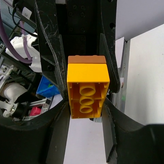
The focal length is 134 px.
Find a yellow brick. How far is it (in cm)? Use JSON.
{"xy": [87, 82], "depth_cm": 10.0}
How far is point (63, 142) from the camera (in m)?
0.107
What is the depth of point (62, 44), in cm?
13.7
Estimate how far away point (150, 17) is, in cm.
55.2
